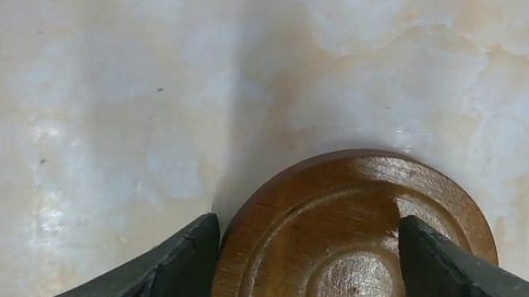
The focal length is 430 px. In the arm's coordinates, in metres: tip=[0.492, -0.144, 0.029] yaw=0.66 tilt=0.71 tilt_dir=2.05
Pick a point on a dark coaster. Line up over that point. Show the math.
Dark coaster: pixel (334, 286)
Spot straight below the gripper: (309, 226)
Gap right in the image ≈ 0.009 m
Gap up in the image ≈ -0.024 m
Image right, in the arm's axes = (cos(yaw), sin(yaw)) = (cos(0.66), sin(0.66)) = (0.790, 0.613)
Image up, in the arm's axes = (-sin(yaw), cos(yaw)) = (-0.613, 0.790)
Move = gap right * image right + gap up * image up = 0.009 * (0.790, 0.613) + (-0.024) * (-0.613, 0.790) = (0.022, -0.013) m
Goal = tip + move = (0.492, -0.144) + (0.022, -0.013) = (0.514, -0.157) m
Length of the move = sqrt(0.022^2 + (-0.013)^2) = 0.026 m
Lined up before moving (within 0.02 m)? 0.026 >= 0.02, so no
